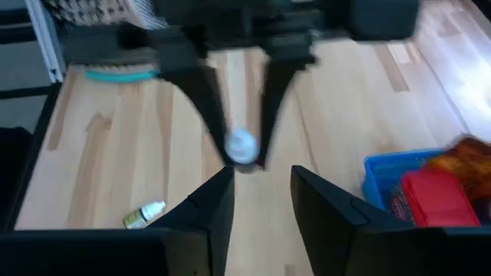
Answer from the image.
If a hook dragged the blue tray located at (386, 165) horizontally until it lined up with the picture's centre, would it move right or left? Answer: left
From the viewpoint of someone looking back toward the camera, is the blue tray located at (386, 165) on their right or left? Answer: left
